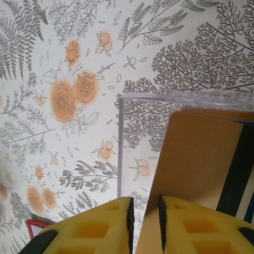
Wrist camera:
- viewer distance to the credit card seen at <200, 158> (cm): 8.6
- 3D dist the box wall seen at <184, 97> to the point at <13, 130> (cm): 27.4
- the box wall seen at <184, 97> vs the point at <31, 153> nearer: box wall seen at <184, 97>
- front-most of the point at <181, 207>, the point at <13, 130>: point at <181, 207>
